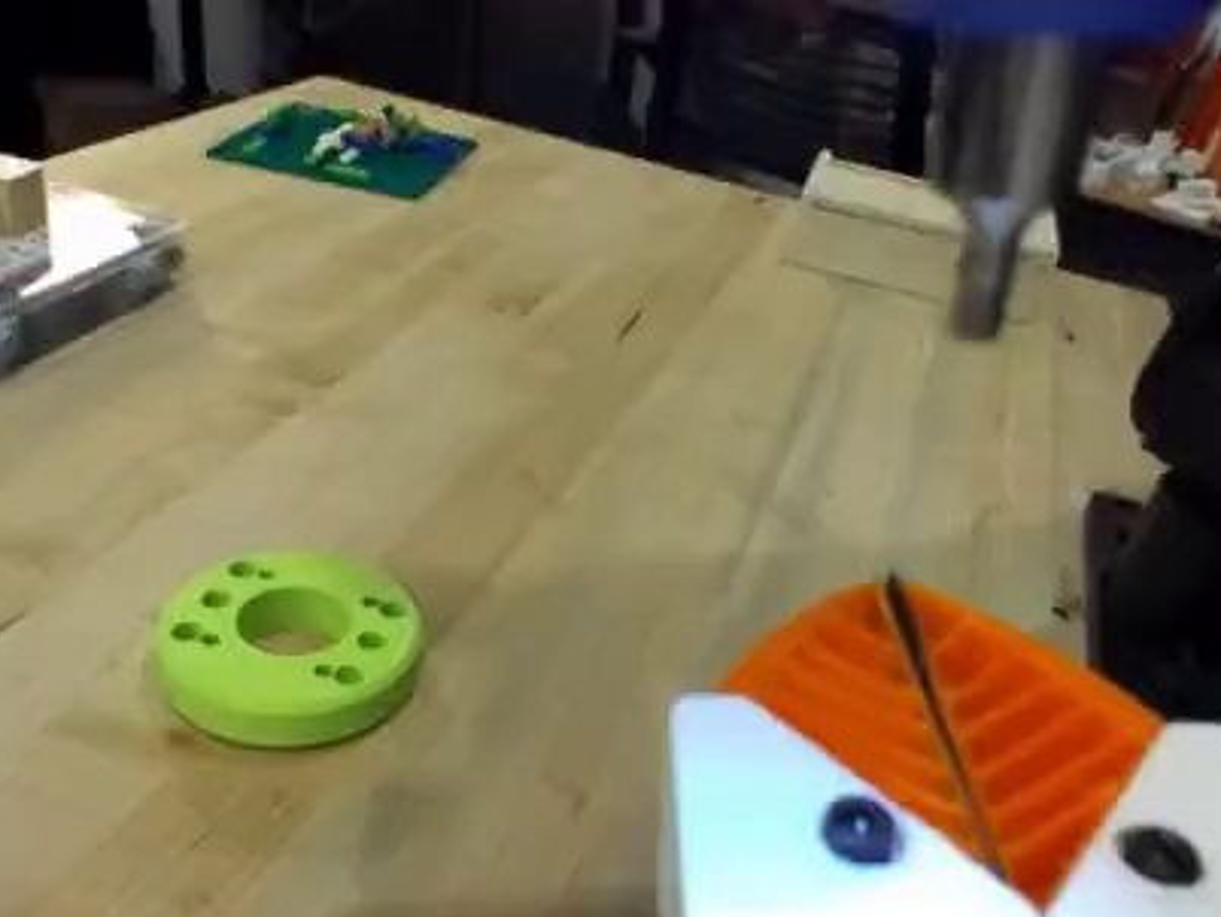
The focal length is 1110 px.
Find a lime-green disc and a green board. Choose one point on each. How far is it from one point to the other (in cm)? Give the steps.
Lime-green disc: at (290, 627), depth ≈ 41.0 cm
Green board: at (399, 171), depth ≈ 84.6 cm
Difference in the image plane ≈ 32.5 cm
Depth difference = 84.6 - 41.0 = 43.6 cm
Straight-line distance = √(difference in the image plane² + depth difference²) = √(32.5² + 43.6²) = 54.4 cm
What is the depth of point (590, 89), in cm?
204.9
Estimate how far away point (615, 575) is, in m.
0.478
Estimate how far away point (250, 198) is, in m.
0.758
